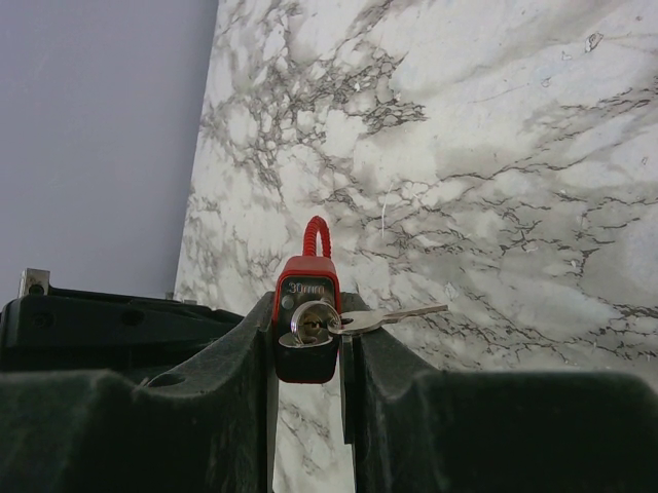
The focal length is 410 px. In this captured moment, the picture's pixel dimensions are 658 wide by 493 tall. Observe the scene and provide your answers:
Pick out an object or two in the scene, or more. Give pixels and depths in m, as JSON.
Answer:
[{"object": "red padlock", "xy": [307, 329], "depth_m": 0.116}]

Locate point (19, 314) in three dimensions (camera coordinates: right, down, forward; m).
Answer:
(-0.122, 0.026, 0.157)

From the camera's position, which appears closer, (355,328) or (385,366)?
(385,366)

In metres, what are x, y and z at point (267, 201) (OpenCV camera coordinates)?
(-0.072, -0.053, 0.462)

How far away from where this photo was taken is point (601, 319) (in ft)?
0.580

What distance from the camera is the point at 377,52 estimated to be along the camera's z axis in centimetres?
31.8

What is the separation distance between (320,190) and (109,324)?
0.235 metres

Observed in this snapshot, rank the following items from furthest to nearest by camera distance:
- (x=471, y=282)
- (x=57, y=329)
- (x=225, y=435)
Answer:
1. (x=471, y=282)
2. (x=57, y=329)
3. (x=225, y=435)

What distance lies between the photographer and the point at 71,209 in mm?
677

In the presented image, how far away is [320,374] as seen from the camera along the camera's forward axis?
0.379ft

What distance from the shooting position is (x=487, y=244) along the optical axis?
22.6cm

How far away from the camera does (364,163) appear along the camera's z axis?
0.322 metres

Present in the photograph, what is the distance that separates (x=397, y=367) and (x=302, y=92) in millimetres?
383

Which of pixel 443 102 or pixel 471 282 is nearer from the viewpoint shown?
pixel 471 282

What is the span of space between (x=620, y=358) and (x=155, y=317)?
0.660 feet

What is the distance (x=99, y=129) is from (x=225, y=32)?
26.3cm

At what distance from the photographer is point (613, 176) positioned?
0.177 meters

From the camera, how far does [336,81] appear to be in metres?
0.364
